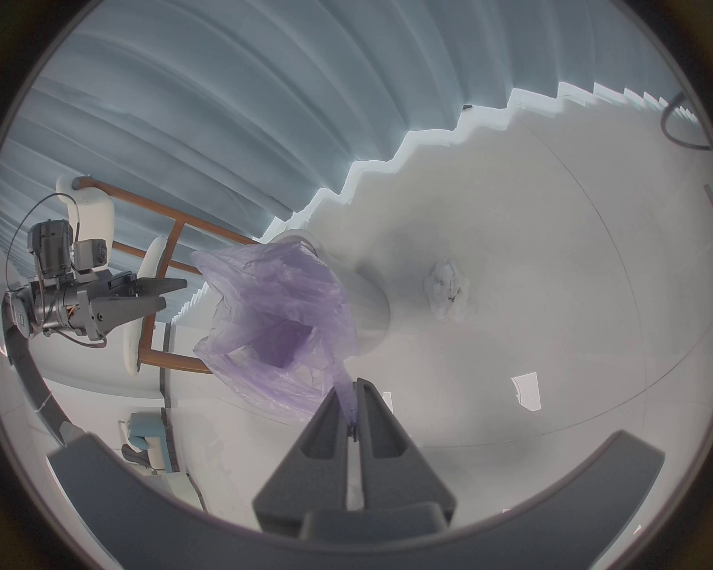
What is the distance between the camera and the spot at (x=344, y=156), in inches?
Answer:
21.0 inches
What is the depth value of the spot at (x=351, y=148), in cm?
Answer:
53.7 centimeters
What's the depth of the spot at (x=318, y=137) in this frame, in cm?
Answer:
44.0 centimeters
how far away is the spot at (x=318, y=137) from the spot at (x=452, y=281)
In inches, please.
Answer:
19.5 inches
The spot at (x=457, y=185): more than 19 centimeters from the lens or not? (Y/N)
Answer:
Y
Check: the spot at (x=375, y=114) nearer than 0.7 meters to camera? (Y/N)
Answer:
Y
